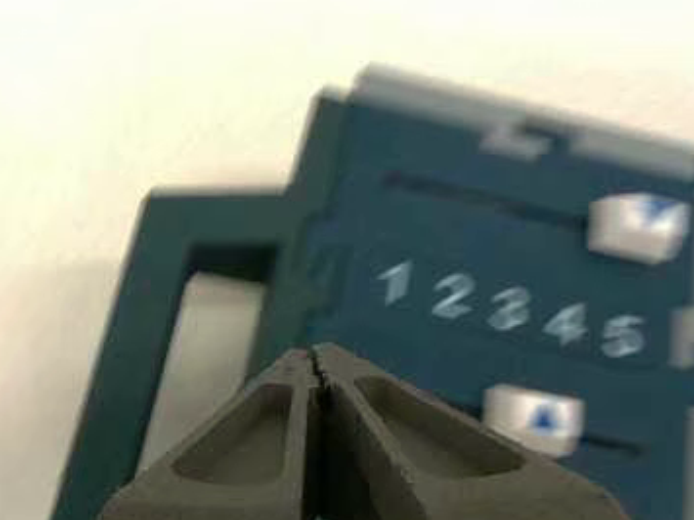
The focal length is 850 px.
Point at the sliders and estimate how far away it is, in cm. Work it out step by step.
Location: (636, 227)
Edges: (632, 261), (644, 193)
Size in the image = sqrt((644 - 632)^2 + (261 - 193)^2) = 69 px
True size: about 1.8 cm
Depth = focal length * true size / size in the image = 850 * 1.8 / 69 = 22.2 cm
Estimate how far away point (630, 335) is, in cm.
21.5
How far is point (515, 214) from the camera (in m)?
0.224
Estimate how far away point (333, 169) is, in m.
0.223
